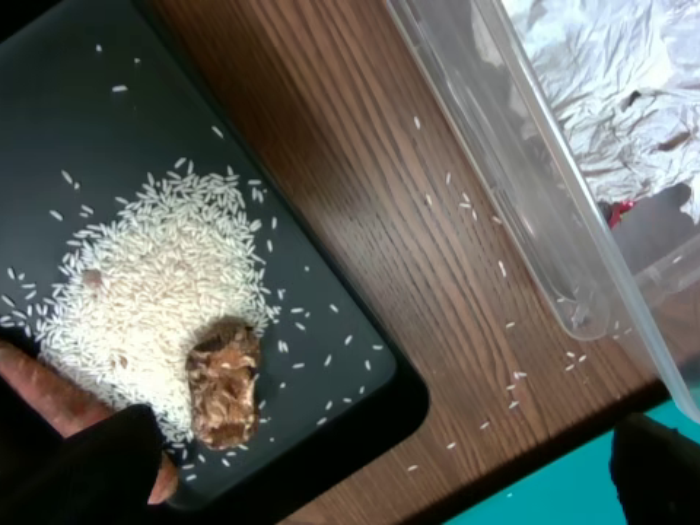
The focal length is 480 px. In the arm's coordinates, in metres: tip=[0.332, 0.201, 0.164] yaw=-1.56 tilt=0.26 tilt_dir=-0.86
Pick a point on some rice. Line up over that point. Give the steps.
Rice: at (174, 277)
Spot straight below the gripper: (323, 237)
Error right in the picture ≈ -0.076 m
Error up in the picture ≈ -0.017 m
Picture right, in the arm's axes = (cos(yaw), sin(yaw)) = (cos(-1.56), sin(-1.56)) = (0.011, -1.000)
Picture up, in the arm's axes = (-sin(yaw), cos(yaw)) = (1.000, 0.011)
Move = error right × picture right + error up × picture up = -0.076 × (0.011, -1.000) + (-0.017) × (1.000, 0.011) = (-0.018, 0.076) m
Target = tip + move = (0.332, 0.201) + (-0.018, 0.076) = (0.314, 0.277) m
Length of the move = √((-0.018)² + 0.076²) = 0.078 m
Lined up before the move (within 0.02 m)? 0.078 ≥ 0.02, so no
